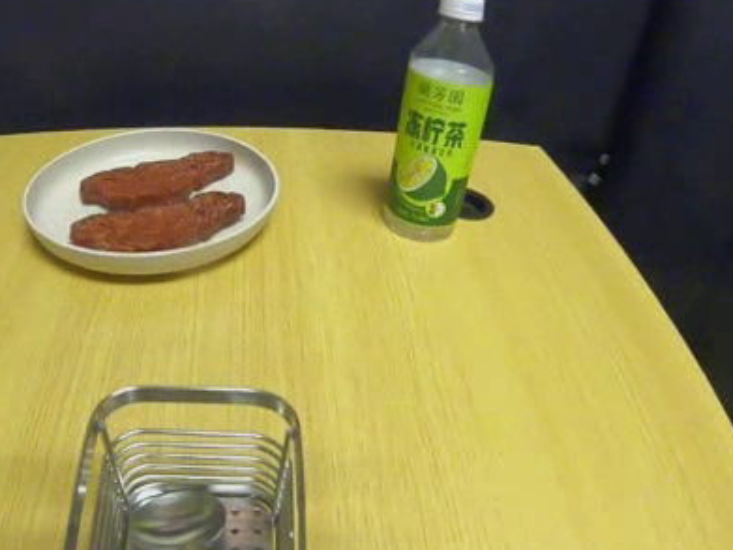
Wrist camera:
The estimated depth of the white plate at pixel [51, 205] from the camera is 42.7 centimetres.
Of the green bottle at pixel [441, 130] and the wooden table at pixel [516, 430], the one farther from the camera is the green bottle.
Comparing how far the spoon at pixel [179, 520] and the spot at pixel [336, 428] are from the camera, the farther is the spot at pixel [336, 428].
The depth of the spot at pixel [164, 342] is 33.8 centimetres.
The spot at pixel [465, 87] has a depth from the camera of 39.2 centimetres.
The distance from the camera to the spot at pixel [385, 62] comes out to 68.0 centimetres.
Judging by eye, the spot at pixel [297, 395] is 32.1 centimetres from the camera.
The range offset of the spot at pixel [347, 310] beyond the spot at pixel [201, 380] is 6.4 centimetres.
